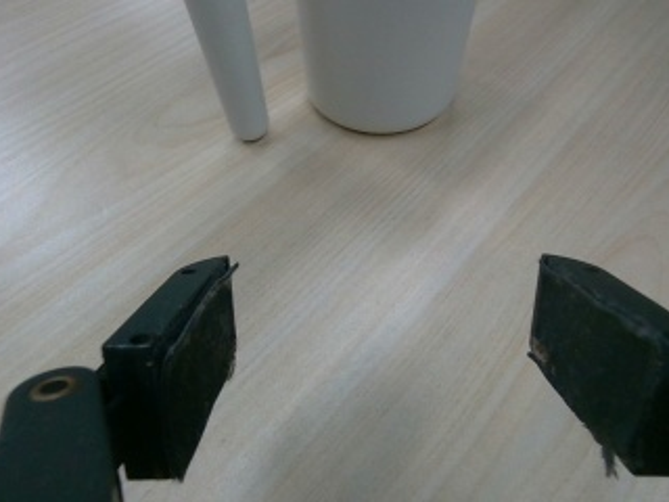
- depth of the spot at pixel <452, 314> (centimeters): 15
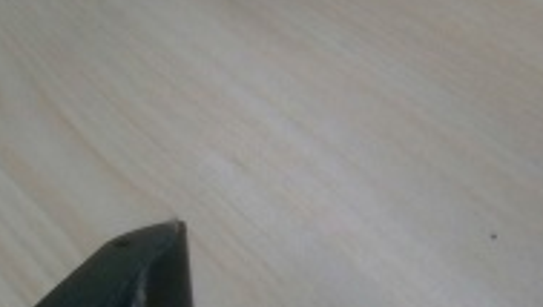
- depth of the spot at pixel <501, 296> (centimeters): 13
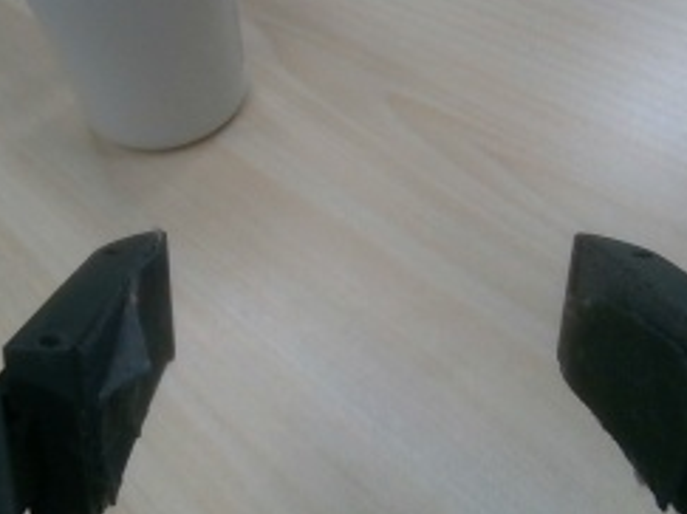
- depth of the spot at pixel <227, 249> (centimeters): 22
